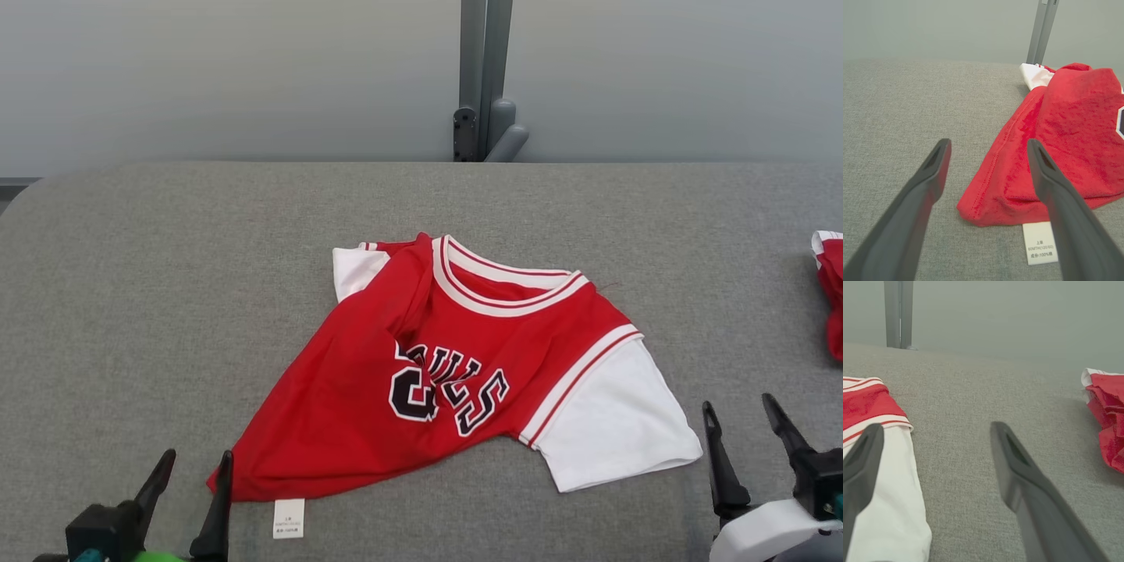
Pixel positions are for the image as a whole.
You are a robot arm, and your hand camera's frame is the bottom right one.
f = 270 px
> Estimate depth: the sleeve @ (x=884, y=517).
approx. 17.5 centimeters
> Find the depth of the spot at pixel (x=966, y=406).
approx. 30.6 centimeters
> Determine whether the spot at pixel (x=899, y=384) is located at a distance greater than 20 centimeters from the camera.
yep
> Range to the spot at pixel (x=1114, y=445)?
approx. 25.9 centimeters
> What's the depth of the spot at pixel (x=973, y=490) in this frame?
approx. 22.2 centimeters
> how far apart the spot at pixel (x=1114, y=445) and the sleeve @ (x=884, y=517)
approx. 20.2 centimeters
